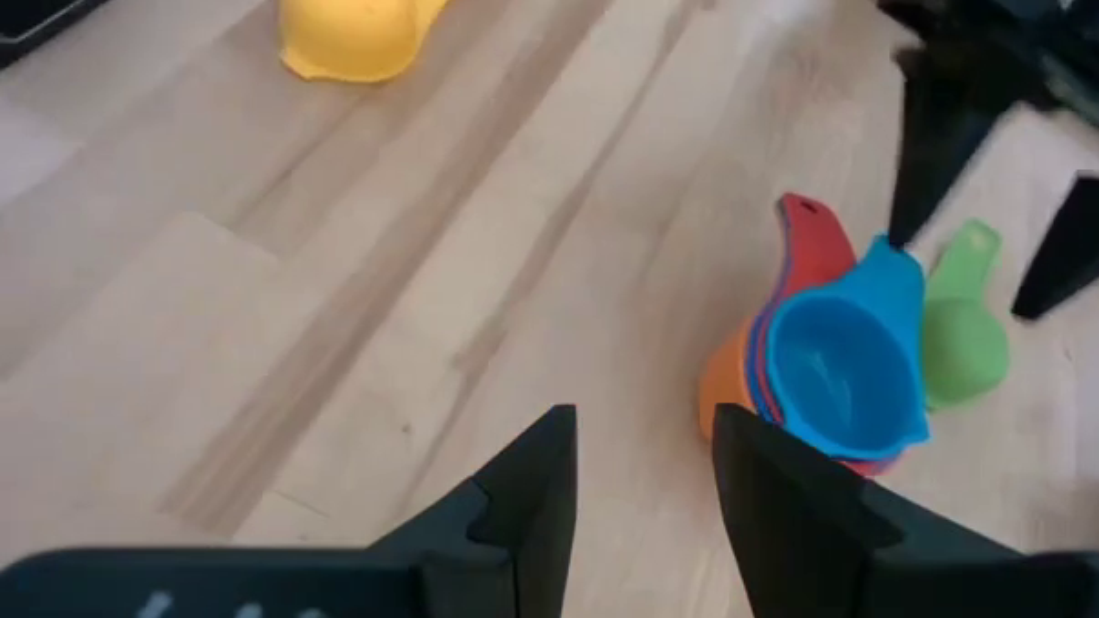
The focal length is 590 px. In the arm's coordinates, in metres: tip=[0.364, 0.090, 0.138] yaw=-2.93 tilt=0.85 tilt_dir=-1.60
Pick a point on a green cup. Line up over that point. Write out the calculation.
Green cup: at (966, 339)
Spot straight below the gripper: (515, 525)
Gap right in the picture: about 0.229 m
Gap up in the picture: about 0.099 m
Picture right, in the arm's axes = (cos(yaw), sin(yaw)) = (cos(-2.93), sin(-2.93)) = (-0.978, -0.210)
Picture up, in the arm's axes = (-sin(yaw), cos(yaw)) = (0.210, -0.978)
Move = gap right * picture right + gap up * picture up = 0.229 * (-0.978, -0.210) + 0.099 * (0.210, -0.978) = (-0.203, -0.145) m
Target = tip + move = (0.364, 0.090) + (-0.203, -0.145) = (0.161, -0.055) m
Length of the move = sqrt((-0.203)^2 + (-0.145)^2) = 0.249 m
Lined up to begin with (within 0.02 m)? 0.249 >= 0.02, so no
